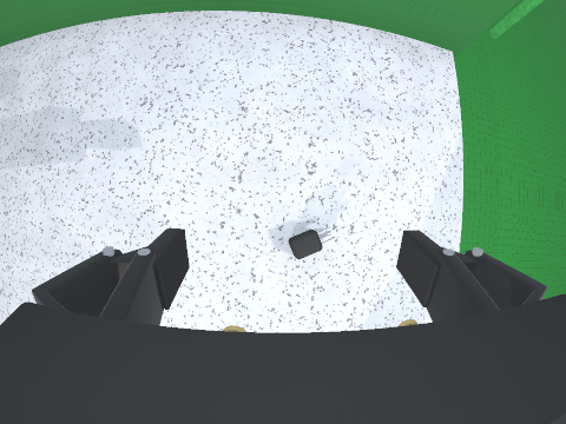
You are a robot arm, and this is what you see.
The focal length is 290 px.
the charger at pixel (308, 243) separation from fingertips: 19.2 cm
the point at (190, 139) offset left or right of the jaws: left: 11.3 cm
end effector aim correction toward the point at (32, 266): left: 37.4 cm, down: 13.4 cm
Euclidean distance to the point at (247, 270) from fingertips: 22.6 cm
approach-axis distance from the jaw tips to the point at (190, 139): 24.1 cm
